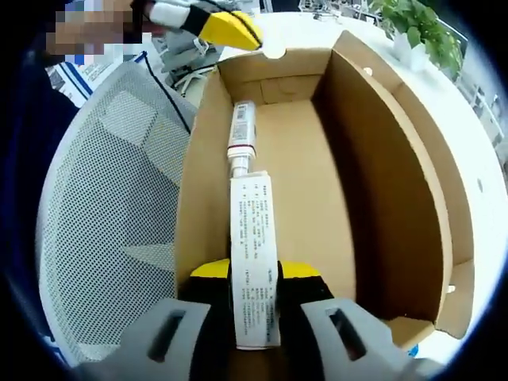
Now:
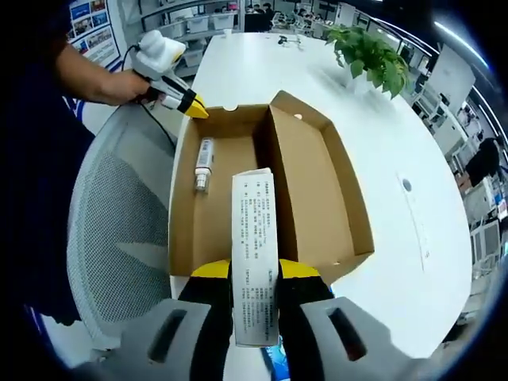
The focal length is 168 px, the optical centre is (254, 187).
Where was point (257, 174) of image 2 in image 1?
moved
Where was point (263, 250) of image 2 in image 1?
moved
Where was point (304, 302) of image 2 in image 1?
on the gripper
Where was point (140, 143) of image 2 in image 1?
[143, 116]
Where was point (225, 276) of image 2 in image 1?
on the gripper
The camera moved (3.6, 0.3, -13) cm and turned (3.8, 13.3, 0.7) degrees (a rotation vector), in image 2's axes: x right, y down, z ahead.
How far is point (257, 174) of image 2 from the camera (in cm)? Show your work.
Same point in image 1: it moved, so can't triangulate
Estimated depth ≈ 11.7 cm
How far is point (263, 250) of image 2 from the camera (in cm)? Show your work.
Same point in image 1: it moved, so can't triangulate
Estimated depth ≈ 9.7 cm
